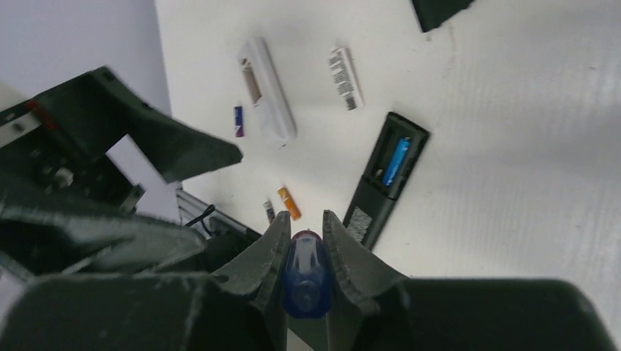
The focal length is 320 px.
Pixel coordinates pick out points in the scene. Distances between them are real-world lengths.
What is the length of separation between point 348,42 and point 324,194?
0.153m

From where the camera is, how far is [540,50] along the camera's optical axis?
0.173 meters

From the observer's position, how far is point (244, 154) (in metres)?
0.456

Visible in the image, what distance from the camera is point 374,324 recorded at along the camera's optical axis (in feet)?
0.149

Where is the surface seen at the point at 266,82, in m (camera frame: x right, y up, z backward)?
(-0.049, 0.106, -0.351)

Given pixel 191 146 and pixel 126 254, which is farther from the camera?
pixel 191 146

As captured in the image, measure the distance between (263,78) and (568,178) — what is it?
28.7cm

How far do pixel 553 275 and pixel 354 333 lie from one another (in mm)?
198

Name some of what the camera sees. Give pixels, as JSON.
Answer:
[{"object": "see-through blue screwdriver", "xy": [305, 274]}]

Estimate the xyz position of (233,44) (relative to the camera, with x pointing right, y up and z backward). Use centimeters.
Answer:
(-10.3, 17.8, -41.9)

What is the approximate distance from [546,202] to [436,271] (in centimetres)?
9.8

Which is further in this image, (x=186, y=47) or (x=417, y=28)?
(x=186, y=47)

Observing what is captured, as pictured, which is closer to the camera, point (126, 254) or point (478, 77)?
point (126, 254)

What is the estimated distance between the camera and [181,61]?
0.566 m

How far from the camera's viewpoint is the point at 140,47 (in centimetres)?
65.7

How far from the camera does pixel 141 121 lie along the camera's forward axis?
232 millimetres

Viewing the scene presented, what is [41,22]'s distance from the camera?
55.3 cm

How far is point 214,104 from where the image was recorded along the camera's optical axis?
1.646 ft
